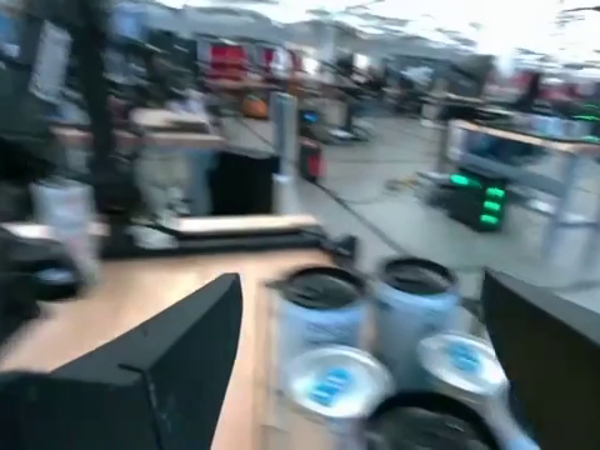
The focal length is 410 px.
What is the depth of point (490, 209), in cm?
343.7
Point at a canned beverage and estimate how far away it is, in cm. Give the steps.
Position in the image: (418, 299)
Edges: (375, 323), (455, 323)
Apparent size = 455 − 375 = 80 px
Actual size ≈ 5.2 cm
Distance = focal length × actual size ÷ apparent size = 410 × 5.2 ÷ 80 = 26.6 cm
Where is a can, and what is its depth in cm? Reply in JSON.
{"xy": [338, 386], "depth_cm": 20.6}
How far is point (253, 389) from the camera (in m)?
0.439
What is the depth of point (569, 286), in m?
2.632
